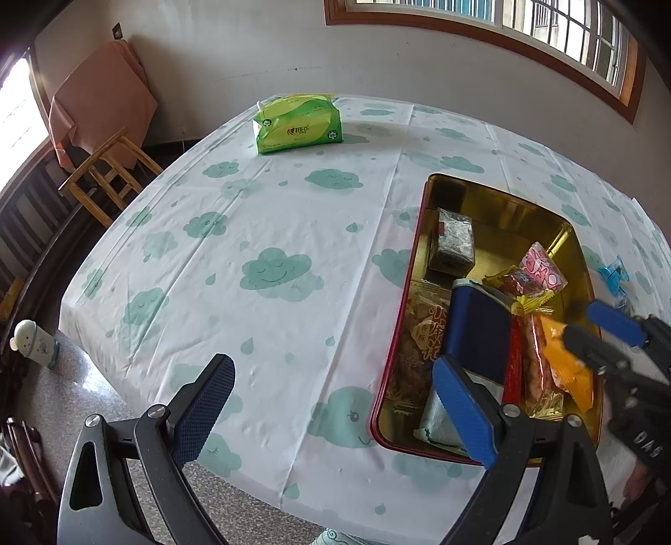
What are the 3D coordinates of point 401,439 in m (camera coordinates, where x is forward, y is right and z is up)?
(0.148, 0.046, -0.104)

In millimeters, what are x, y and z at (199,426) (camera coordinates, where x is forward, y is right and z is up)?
(72, -47, -50)

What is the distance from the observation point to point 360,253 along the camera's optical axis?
0.777 feet

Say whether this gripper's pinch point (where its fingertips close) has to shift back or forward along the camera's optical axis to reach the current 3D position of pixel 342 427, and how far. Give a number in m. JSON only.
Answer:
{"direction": "forward", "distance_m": 0.028}

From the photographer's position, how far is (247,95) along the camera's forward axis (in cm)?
117.1

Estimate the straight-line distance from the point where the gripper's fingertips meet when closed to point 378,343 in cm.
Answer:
6.9

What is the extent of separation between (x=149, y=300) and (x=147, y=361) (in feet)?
0.227

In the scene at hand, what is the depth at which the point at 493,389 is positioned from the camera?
132mm

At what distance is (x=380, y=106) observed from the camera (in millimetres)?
457

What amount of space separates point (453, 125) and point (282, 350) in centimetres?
50.4

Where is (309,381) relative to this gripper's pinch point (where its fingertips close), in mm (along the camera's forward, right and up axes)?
(47, -17, -35)

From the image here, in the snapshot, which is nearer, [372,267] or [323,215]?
[372,267]

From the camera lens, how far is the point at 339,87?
3.295 feet

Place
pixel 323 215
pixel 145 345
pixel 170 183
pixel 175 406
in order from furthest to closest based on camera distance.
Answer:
1. pixel 170 183
2. pixel 323 215
3. pixel 145 345
4. pixel 175 406

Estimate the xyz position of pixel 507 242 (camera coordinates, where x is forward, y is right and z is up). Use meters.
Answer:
(0.235, 0.191, 0.047)

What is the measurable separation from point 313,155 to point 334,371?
0.982 feet

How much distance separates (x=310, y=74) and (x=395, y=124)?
0.993 metres

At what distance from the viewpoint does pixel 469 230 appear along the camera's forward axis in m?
0.208

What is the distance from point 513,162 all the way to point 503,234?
216 mm

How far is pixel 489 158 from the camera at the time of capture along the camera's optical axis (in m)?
0.332

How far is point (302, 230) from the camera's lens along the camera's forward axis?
0.258 m

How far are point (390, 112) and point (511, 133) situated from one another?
0.950 feet

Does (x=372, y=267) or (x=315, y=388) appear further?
(x=372, y=267)

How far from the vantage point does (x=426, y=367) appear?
15.7cm

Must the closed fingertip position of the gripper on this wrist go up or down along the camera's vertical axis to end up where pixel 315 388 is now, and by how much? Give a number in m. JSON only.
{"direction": "down", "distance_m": 0.039}

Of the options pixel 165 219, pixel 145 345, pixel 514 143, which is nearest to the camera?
pixel 145 345
